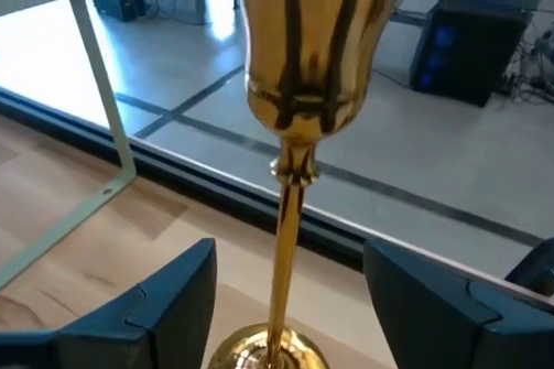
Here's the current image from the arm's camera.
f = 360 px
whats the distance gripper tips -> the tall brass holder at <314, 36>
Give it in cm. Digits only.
6.9

